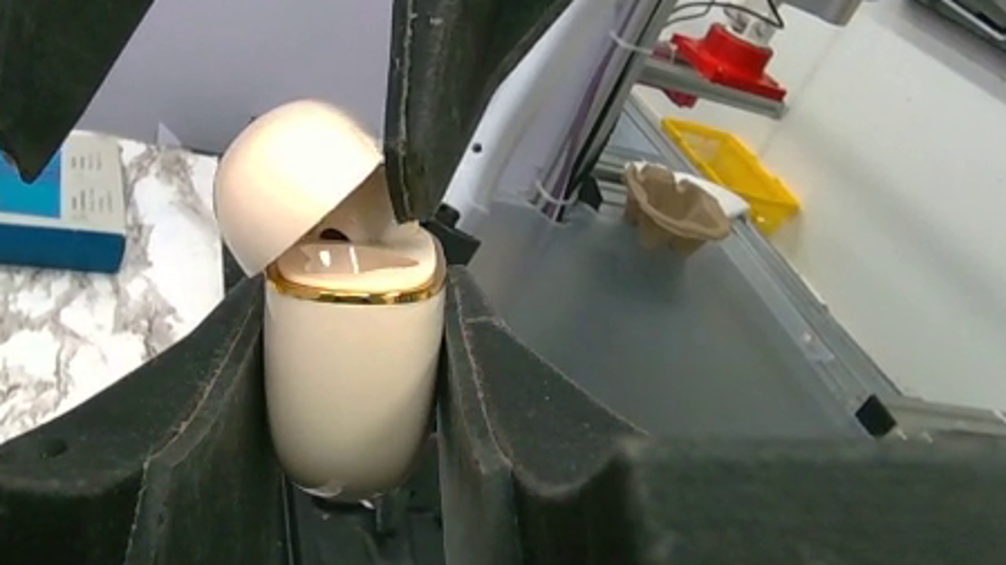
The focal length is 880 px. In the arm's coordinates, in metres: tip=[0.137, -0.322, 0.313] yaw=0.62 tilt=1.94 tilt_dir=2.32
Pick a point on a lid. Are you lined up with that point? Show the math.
Lid: pixel (305, 155)
Where the gripper would land, going straight down: (360, 287)
Error right in the picture ≈ -0.016 m
Error up in the picture ≈ -0.017 m (as if seen from straight overhead; perspective puts the point's pixel above the landing spot)
Picture right, in the arm's axes = (cos(yaw), sin(yaw)) = (cos(0.62), sin(0.62)) = (0.814, 0.581)
Picture up, in the arm's axes = (-sin(yaw), cos(yaw)) = (-0.581, 0.814)
Move = error right × picture right + error up × picture up = -0.016 × (0.814, 0.581) + (-0.017) × (-0.581, 0.814) = (-0.003, -0.023) m
Target = tip + move = (0.137, -0.322) + (-0.003, -0.023) = (0.134, -0.345) m
Length of the move = √((-0.003)² + (-0.023)²) = 0.023 m
Lined up (within 0.02 m)? 0.023 ≥ 0.02, so no
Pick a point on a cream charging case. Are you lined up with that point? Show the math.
Cream charging case: pixel (355, 288)
Where the gripper would land, going straight down: (360, 287)
Error right in the picture ≈ -0.006 m
Error up in the picture ≈ -0.029 m
Picture right, in the arm's axes = (cos(yaw), sin(yaw)) = (cos(0.62), sin(0.62)) = (0.814, 0.581)
Picture up, in the arm's axes = (-sin(yaw), cos(yaw)) = (-0.581, 0.814)
Move = error right × picture right + error up × picture up = -0.006 × (0.814, 0.581) + (-0.029) × (-0.581, 0.814) = (0.012, -0.027) m
Target = tip + move = (0.137, -0.322) + (0.012, -0.027) = (0.149, -0.349) m
Length of the move = √(0.012² + (-0.027)²) = 0.030 m
Lined up (within 0.02 m)? 0.030 ≥ 0.02, so no
